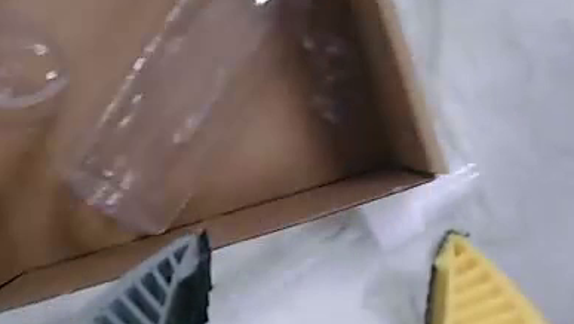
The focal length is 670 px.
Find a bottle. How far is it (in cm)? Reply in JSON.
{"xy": [138, 159], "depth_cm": 22.9}
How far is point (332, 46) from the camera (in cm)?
22.5
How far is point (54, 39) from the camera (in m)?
0.23
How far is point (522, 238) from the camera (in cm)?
23.3
